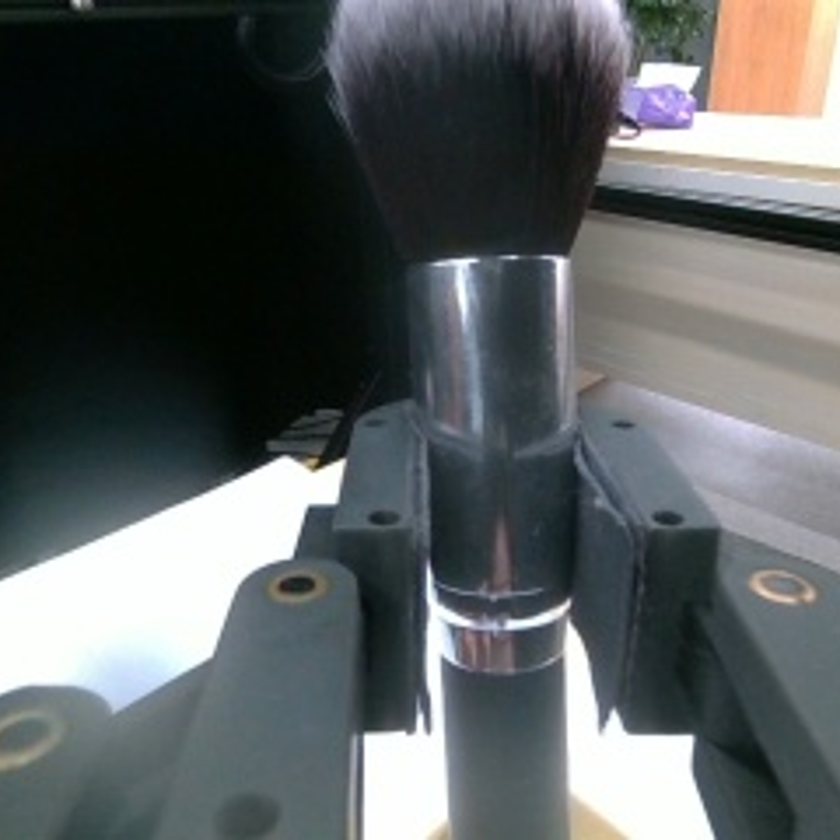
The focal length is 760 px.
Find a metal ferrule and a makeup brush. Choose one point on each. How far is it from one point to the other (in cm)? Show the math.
Metal ferrule: pixel (491, 306), depth ≈ 7.8 cm
Makeup brush: pixel (502, 54), depth ≈ 7.4 cm
Gap in the image plane ≈ 2.4 cm
Depth gap = 7.8 - 7.4 = 0.4 cm
Distance = sqrt(gap in the image plane^2 + depth gap^2) = sqrt(2.4^2 + 0.4^2) = 2.4 cm
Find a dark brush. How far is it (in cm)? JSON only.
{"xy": [484, 173], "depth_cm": 7.6}
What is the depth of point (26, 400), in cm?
103.8
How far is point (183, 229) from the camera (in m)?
1.107
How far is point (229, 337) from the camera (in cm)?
119.8
